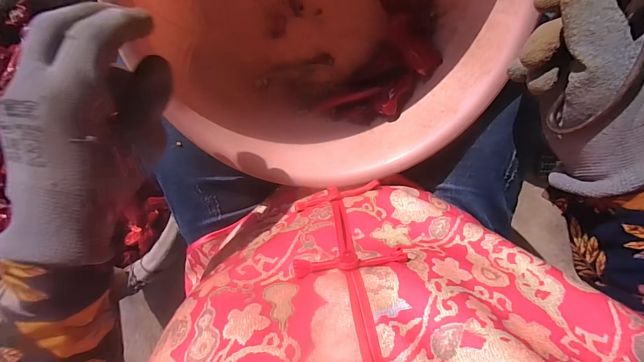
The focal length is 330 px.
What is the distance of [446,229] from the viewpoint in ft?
0.88

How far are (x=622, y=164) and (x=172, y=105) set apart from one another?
0.34 m

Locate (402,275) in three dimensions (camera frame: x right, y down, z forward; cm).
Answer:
(5.4, 6.3, 21.8)

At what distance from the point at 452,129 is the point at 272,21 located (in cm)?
21.6

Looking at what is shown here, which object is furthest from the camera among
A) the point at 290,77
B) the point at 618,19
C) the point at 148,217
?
the point at 148,217

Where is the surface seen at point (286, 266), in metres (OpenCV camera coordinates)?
(-0.025, 0.061, 0.232)

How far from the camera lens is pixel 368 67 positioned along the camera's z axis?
0.37 m

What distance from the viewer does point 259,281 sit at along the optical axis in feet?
0.73

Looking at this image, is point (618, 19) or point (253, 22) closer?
point (618, 19)

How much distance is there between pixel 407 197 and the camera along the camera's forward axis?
29.1 cm

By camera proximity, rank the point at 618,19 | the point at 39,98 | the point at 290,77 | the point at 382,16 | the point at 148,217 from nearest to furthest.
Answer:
the point at 39,98, the point at 618,19, the point at 382,16, the point at 290,77, the point at 148,217

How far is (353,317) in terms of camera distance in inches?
7.84

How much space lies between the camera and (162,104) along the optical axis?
0.23m

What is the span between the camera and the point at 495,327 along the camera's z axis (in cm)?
18.2

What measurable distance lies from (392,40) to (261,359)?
1.040ft

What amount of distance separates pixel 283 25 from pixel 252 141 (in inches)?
5.09

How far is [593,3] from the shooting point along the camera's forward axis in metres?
0.20

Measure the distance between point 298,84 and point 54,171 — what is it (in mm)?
257

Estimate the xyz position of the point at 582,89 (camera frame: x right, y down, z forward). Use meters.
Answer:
(0.166, -0.059, 0.208)

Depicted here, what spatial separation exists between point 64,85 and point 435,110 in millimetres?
299

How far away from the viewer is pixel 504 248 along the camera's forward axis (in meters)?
0.25

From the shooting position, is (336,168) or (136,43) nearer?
(136,43)

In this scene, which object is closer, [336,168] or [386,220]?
[386,220]
